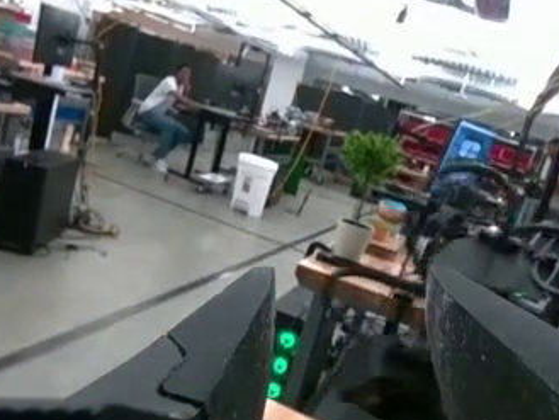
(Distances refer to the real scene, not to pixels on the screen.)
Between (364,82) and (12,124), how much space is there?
323.4 cm

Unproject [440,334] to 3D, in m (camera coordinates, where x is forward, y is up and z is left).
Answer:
(0.096, -0.022, -0.029)

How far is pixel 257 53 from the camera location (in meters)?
5.75

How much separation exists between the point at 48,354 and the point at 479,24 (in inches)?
179.68

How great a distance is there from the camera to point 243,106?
229.88 inches

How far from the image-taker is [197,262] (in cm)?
408.5

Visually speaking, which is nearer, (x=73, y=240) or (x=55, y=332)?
(x=55, y=332)

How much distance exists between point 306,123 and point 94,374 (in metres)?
3.88

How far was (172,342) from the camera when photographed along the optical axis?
0.07m

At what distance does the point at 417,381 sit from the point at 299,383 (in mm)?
1766

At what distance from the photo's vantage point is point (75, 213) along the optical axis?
4.18m

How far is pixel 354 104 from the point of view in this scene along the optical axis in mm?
5578

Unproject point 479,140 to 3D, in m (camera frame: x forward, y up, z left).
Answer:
(3.164, 0.410, -1.181)

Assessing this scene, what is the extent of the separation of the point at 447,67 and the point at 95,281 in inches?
148.13

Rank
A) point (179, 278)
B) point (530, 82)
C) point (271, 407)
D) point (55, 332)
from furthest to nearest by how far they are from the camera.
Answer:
point (530, 82), point (179, 278), point (55, 332), point (271, 407)

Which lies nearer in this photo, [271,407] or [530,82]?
[271,407]

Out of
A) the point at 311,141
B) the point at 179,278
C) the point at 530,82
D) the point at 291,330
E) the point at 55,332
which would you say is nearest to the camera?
the point at 291,330

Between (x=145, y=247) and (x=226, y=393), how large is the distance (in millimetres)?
4221

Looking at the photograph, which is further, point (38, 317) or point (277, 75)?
point (277, 75)

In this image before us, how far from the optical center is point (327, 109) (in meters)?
5.68

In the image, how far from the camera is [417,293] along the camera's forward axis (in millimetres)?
1806

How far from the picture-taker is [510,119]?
200.95 inches

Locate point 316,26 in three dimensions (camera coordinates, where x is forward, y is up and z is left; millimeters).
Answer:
(5514, 1860, -386)
